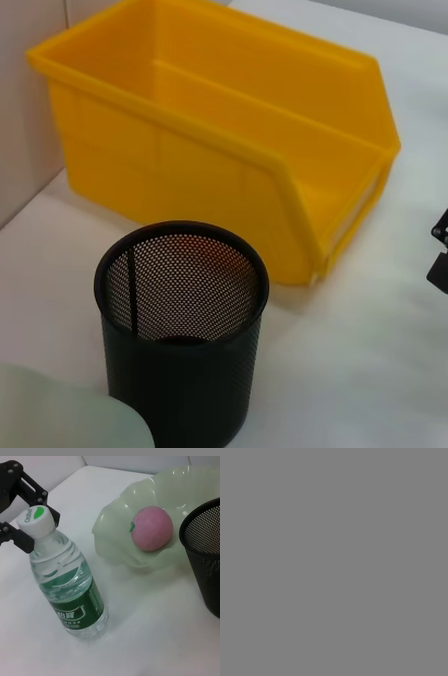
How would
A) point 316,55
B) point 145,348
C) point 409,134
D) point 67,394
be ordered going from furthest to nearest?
point 409,134 → point 316,55 → point 67,394 → point 145,348

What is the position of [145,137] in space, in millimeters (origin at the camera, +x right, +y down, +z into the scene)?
(-49, -54, 421)

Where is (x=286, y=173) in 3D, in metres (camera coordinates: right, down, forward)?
(0.035, -0.028, 0.372)

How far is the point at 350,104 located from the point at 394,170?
11.1cm

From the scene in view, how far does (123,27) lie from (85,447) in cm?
29.9

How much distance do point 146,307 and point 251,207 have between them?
0.291ft

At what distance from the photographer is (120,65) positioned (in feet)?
1.644

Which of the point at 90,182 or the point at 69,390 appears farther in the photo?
the point at 90,182

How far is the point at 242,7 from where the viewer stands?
76.9 cm

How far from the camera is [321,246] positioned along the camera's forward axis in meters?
0.397

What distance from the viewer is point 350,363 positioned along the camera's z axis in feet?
1.358

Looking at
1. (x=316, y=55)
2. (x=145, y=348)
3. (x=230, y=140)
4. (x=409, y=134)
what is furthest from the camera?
(x=409, y=134)

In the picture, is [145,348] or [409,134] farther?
[409,134]

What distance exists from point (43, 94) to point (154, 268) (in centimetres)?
18.7

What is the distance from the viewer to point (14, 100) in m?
0.451

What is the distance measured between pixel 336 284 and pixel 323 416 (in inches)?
4.24

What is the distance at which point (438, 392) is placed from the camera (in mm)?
401

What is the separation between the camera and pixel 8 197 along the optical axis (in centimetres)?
48.0

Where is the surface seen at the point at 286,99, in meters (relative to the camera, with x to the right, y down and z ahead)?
(0.048, -0.094, 0.500)

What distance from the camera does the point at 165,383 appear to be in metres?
0.308

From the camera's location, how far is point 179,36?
51.8 cm

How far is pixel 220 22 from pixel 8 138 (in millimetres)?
172

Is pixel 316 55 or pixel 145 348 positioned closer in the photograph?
pixel 145 348
